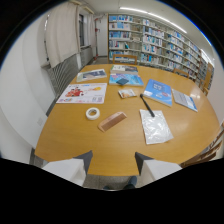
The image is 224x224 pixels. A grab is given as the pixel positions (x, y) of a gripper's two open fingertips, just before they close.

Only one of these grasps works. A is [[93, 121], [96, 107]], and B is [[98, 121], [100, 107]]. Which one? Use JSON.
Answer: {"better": "A", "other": "slips"}

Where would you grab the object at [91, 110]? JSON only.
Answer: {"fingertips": [[84, 116], [101, 112]]}

